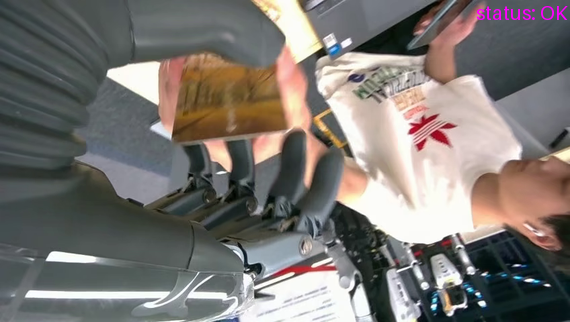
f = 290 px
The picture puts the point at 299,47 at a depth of 49 centimetres.
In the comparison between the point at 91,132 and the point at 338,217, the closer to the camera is the point at 91,132.
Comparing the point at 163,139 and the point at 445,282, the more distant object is the point at 445,282.
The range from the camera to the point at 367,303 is 159 centimetres.
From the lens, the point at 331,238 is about 182 centimetres away.
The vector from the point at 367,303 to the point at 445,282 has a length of 226 centimetres.
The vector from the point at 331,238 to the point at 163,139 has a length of 121 centimetres.
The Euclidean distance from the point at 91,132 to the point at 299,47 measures 150 centimetres.
